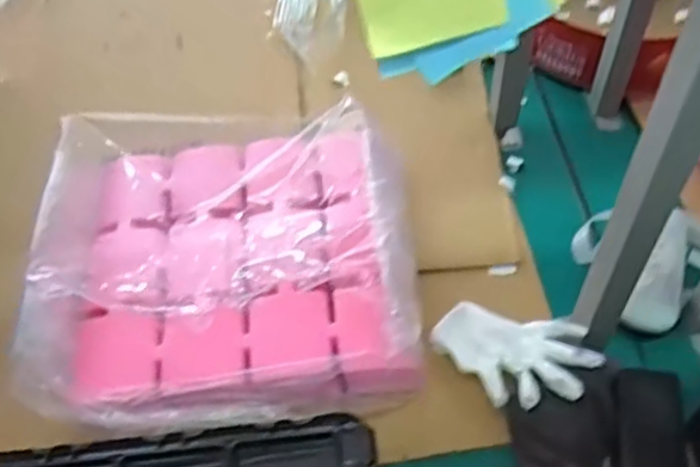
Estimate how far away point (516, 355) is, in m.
0.65
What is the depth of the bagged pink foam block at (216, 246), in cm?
68.9
